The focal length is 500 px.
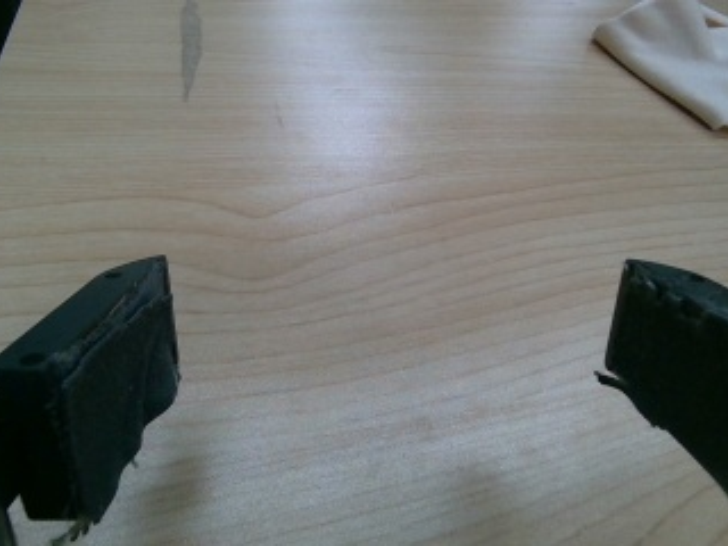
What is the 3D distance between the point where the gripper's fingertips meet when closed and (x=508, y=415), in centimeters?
4.3

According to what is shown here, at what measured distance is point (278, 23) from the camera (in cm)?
23.6

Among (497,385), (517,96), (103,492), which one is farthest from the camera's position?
(517,96)

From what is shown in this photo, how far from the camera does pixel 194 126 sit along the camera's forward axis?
17.8 cm

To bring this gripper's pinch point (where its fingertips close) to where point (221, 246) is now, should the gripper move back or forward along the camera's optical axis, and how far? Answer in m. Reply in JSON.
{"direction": "forward", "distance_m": 0.030}

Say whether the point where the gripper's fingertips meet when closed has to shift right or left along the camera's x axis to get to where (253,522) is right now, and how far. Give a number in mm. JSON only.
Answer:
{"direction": "left", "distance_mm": 27}

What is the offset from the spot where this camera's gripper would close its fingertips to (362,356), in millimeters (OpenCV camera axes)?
(-5, 14, 15)

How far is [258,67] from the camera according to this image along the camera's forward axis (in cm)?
20.9

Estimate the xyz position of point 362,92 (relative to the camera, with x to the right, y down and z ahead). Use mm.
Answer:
(-1, -76, 208)

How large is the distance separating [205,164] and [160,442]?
0.311 ft

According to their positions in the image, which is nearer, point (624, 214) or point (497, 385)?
point (497, 385)

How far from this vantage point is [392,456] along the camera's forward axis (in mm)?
113

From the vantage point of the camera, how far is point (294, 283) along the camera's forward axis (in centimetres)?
14.0

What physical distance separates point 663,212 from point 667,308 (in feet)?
0.41

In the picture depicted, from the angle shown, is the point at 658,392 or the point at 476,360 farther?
the point at 476,360

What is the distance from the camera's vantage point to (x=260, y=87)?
199 mm

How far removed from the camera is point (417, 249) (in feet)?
0.51

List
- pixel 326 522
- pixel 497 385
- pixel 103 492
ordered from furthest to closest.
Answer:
1. pixel 497 385
2. pixel 326 522
3. pixel 103 492

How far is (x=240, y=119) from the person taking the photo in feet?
0.60

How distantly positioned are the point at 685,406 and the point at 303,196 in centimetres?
11.9

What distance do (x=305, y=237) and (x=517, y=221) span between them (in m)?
0.07

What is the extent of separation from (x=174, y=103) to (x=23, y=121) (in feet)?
0.17

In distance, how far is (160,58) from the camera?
0.665 feet

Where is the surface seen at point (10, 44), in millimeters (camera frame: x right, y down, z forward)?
(-144, -93, 193)

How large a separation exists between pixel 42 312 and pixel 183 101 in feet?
0.33

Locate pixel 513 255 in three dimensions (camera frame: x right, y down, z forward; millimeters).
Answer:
(48, -5, 161)

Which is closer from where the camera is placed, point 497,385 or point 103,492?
point 103,492
